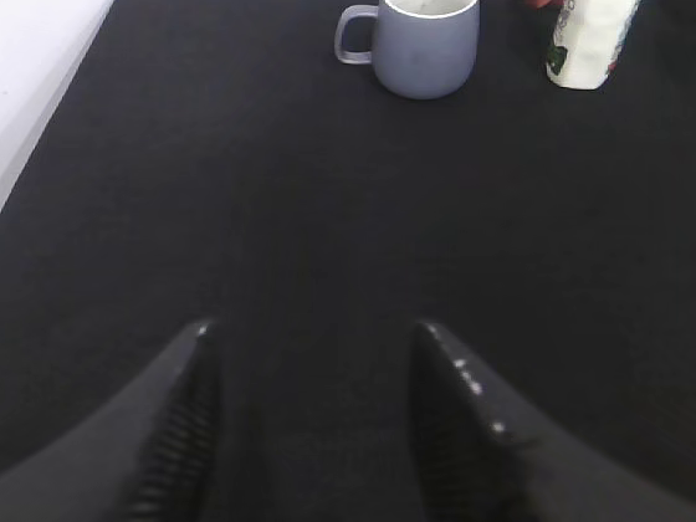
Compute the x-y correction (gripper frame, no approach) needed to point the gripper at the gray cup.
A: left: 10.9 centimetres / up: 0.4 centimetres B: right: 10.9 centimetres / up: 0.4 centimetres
B
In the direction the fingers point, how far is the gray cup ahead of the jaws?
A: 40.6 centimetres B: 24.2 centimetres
A
